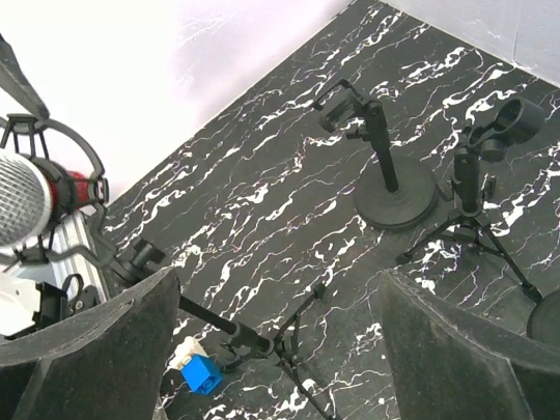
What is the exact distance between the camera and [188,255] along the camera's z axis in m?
0.678

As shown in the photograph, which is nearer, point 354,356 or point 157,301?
point 157,301

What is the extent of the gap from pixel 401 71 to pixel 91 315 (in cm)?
68.8

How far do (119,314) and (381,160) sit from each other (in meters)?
0.443

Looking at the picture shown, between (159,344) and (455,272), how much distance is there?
44.7cm

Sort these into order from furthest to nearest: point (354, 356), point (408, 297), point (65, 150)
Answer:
point (65, 150) → point (354, 356) → point (408, 297)

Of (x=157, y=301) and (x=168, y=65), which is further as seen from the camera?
(x=168, y=65)

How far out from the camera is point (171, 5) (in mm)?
708

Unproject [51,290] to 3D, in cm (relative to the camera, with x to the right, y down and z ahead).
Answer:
(-34.3, 12.1, 60.2)

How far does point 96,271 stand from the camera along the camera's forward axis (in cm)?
75.8

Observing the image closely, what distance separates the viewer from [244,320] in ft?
1.890

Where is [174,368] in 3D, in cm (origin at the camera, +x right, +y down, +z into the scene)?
(-15.5, 23.3, 58.9)

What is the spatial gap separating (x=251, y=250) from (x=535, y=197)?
39.1 centimetres

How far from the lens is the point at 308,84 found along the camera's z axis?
2.496ft

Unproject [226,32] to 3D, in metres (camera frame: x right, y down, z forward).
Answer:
(-0.102, -0.338, 0.785)

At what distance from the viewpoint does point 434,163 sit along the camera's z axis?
22.62 inches

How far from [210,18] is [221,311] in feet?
1.728

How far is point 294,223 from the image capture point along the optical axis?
2.042 feet

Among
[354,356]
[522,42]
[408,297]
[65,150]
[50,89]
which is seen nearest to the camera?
[408,297]

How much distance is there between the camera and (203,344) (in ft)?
1.913

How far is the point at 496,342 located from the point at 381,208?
488 mm

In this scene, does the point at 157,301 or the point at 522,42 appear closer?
the point at 157,301

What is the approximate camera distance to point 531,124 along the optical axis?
0.283m
